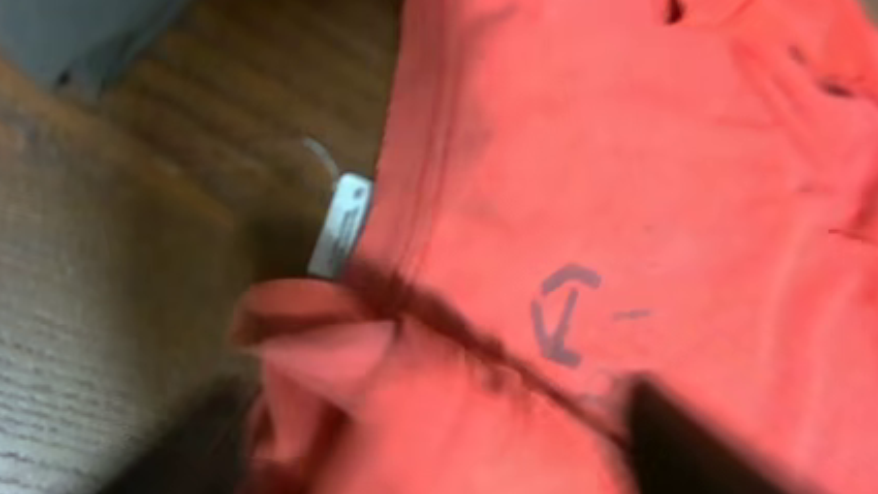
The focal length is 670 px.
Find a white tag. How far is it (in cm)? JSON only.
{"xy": [352, 199], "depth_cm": 21.2}
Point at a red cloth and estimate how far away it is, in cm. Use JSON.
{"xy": [705, 201], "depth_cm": 26.4}
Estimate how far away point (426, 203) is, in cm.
21.7
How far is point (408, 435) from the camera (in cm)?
20.2
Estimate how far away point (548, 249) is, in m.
0.235
